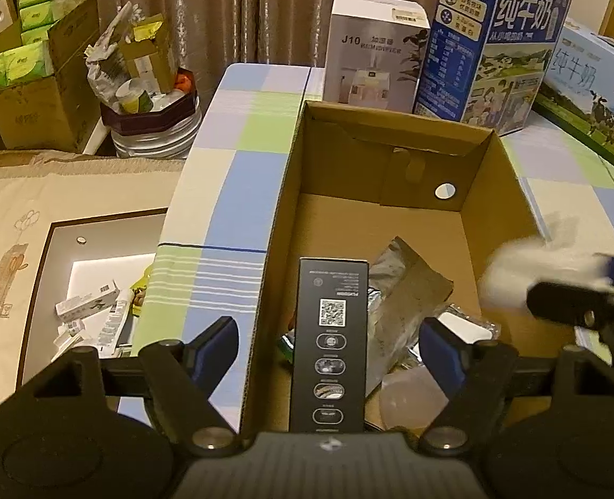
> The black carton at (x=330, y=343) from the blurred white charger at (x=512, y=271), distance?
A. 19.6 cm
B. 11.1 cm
B.
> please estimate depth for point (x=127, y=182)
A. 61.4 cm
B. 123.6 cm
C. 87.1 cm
C.
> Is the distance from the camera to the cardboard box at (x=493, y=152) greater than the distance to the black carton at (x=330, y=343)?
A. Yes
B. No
A.
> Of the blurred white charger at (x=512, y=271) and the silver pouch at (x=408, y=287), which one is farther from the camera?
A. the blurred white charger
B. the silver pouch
B.
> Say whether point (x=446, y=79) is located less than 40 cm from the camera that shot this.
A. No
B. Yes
A.
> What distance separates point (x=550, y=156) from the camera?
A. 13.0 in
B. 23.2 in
B.
